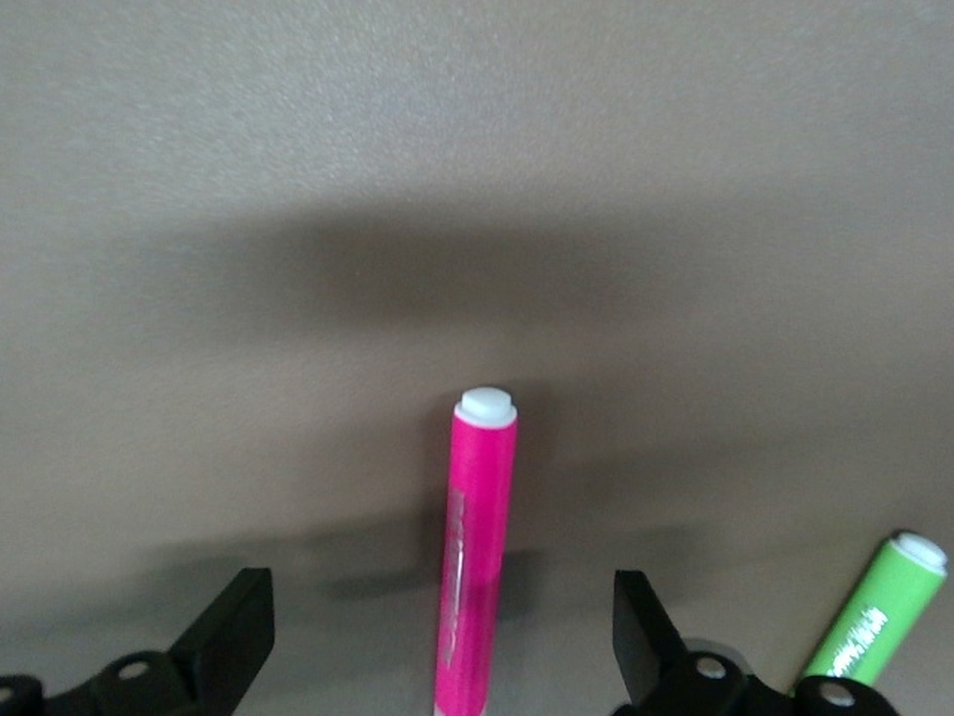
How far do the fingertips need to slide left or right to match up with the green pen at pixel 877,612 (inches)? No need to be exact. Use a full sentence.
Measured sideways from the fingers, the position of the green pen at pixel 877,612 is 5 in to the right.

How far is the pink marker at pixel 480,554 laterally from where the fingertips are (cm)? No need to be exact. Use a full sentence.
In the left-right direction, the pink marker at pixel 480,554 is displaced from the claw by 1 cm to the right.

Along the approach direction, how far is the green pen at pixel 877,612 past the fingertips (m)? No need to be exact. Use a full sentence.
Looking down the gripper's axis, the fingertips are behind the green pen at pixel 877,612 by 0.01 m.

